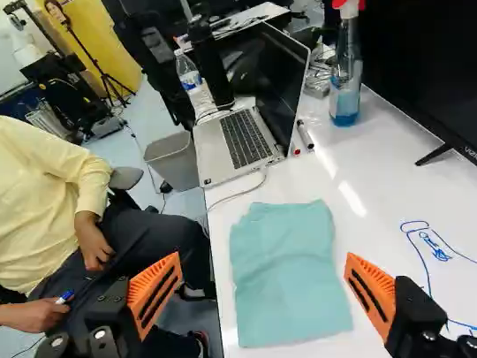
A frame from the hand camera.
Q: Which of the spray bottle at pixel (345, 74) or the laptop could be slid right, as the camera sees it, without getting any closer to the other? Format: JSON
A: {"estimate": "the spray bottle"}
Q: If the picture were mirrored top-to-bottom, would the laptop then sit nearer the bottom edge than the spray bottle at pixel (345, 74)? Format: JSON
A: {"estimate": "no"}
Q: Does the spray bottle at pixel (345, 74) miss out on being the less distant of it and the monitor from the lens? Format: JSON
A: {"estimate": "yes"}
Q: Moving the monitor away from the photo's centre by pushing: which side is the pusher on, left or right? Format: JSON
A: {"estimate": "left"}
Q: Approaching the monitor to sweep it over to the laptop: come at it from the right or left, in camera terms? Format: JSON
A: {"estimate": "right"}
